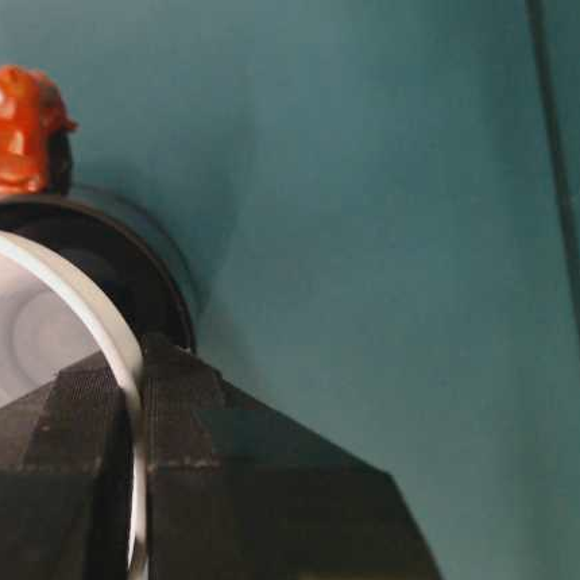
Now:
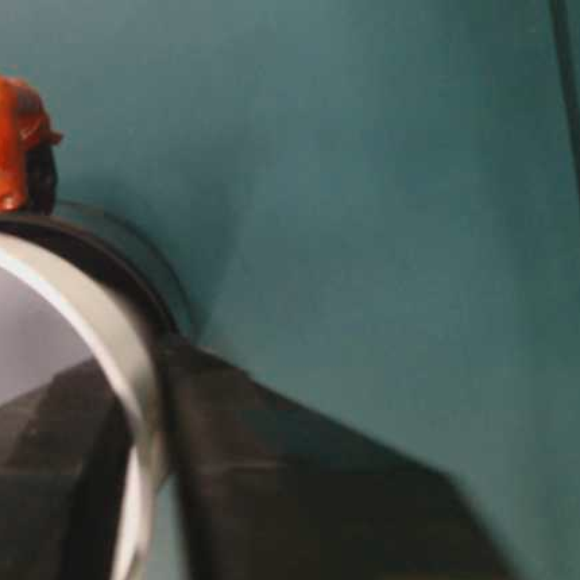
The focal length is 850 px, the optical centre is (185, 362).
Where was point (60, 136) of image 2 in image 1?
[75, 125]
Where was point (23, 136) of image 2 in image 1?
[45, 125]
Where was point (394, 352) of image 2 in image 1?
[382, 325]
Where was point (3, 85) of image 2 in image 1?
[27, 79]
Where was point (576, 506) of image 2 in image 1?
[551, 469]
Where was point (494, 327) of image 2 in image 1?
[475, 302]
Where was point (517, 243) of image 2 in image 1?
[496, 224]
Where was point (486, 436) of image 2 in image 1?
[467, 403]
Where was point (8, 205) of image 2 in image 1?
[31, 188]
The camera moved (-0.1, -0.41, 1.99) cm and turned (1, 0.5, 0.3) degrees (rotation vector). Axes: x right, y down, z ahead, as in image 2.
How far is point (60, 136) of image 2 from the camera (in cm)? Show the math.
In image 1: (75, 125)
Lens distortion: small
Corrected for the turn = (75, 125) rotated by (-1, -0.5, -0.3) degrees = (67, 141)
Shift in x = 67 − 60 = 7 px, too small to triangulate
Depth by eye ≈ 19.3 cm
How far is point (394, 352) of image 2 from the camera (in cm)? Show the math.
In image 1: (382, 325)
Lens distortion: small
Corrected for the turn = (382, 325) rotated by (-1, -0.5, -0.3) degrees = (374, 339)
Shift in x = 374 − 394 = -20 px
Pixels from centre = 374 − 185 = 189 px
Depth = (focal length × move right − pixels from centre × move ahead) / shift = (850 × (-0.1) − 189 × 1.99) / (-20) = (-85 − 376.11) / (-20) = -461.11 / (-20) = 23.1 cm
